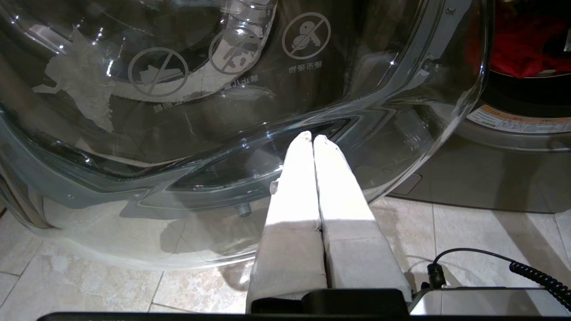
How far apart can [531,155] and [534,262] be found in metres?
0.334

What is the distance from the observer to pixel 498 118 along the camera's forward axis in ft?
1.764

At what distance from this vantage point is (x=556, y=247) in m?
0.743

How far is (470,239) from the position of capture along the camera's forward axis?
747 millimetres

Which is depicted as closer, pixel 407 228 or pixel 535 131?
pixel 535 131

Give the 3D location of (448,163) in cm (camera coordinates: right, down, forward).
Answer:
(35.4, 0.0, 63.0)

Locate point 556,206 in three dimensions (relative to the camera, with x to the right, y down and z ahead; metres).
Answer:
(0.674, 0.106, 0.717)

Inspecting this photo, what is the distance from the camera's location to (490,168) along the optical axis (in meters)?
0.618

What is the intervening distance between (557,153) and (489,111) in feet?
0.531

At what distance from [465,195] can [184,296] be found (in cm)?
74.4

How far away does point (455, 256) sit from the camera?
72.4cm

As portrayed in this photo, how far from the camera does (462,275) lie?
2.296ft

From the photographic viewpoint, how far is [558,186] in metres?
0.644

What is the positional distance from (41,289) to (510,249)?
47.34 inches

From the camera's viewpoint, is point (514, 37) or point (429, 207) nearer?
point (514, 37)

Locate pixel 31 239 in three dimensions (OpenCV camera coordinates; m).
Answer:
(-0.713, 0.213, 0.809)

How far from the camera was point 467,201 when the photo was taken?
0.748m

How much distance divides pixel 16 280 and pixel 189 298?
467mm

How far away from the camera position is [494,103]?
526 millimetres

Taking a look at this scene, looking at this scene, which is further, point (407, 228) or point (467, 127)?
point (407, 228)

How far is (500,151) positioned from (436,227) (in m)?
0.272
